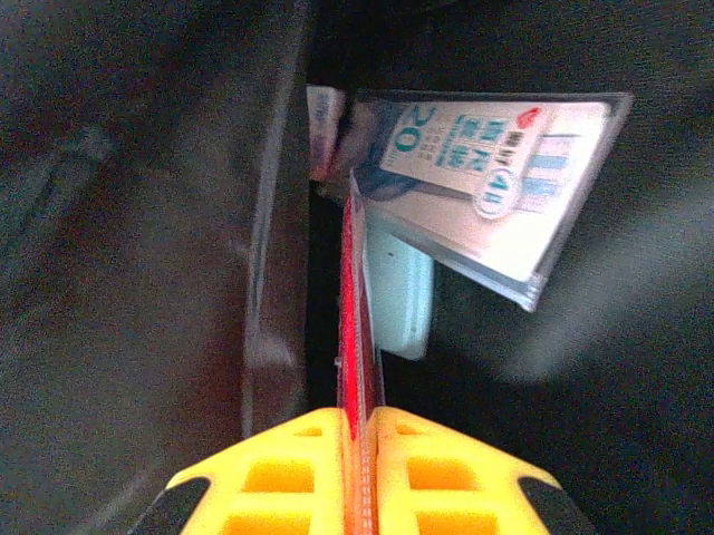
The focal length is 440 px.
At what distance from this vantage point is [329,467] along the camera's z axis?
67 millimetres

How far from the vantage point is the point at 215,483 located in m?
0.062

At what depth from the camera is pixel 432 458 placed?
0.232 feet

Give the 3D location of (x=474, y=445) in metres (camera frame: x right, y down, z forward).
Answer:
(0.019, 0.030, 0.072)

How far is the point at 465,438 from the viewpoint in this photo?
75 millimetres

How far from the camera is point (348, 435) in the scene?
7.5cm

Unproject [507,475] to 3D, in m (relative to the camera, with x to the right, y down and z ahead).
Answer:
(0.021, 0.031, 0.064)

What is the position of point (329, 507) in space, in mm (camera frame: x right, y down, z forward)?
(-4, 32, 57)

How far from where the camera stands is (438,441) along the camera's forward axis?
7.4 cm

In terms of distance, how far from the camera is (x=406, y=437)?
2.98 inches

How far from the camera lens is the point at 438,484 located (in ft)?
0.237

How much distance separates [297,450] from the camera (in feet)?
0.235
